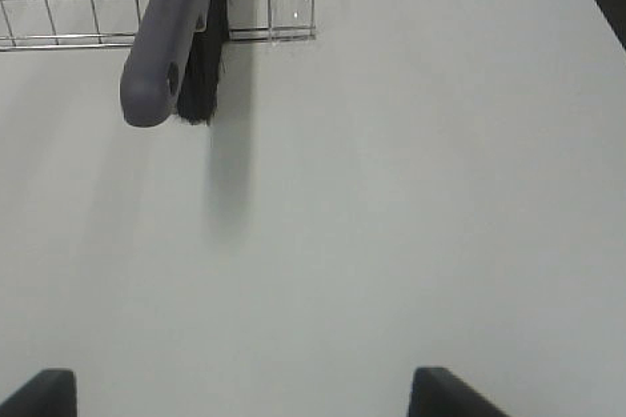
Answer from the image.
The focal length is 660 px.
1. What's the tool-frame vertical offset between the gripper's line and the brush at (173, 65), in centimeters? Round it.
3 up
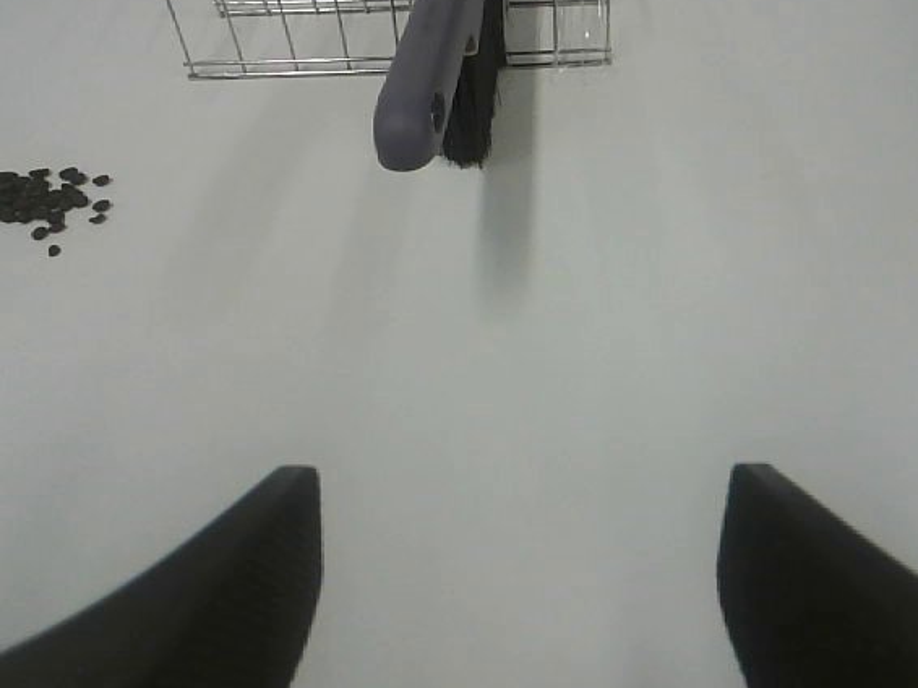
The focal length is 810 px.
2. What's the tool-frame vertical offset between the gripper's line and the brush at (438, 99), in centimeters? Round it.
3 up
